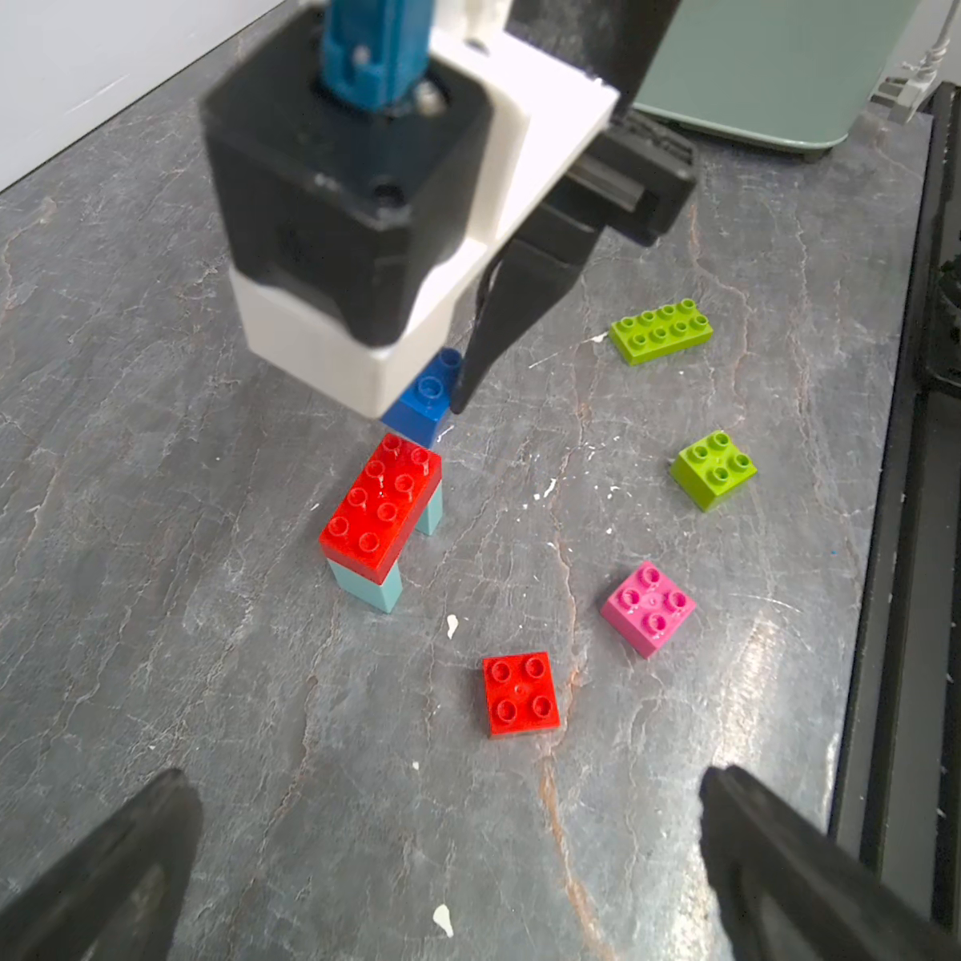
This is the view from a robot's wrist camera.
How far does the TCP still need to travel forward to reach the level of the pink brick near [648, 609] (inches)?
5.9 in.
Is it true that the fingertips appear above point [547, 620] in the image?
No.
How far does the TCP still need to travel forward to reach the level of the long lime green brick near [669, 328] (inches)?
12.5 in.
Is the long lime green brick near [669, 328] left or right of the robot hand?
Right.
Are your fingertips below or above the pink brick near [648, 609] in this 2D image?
Below.
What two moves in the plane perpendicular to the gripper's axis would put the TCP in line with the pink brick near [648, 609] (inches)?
Right: 3.9 in, then down: 3.3 in.
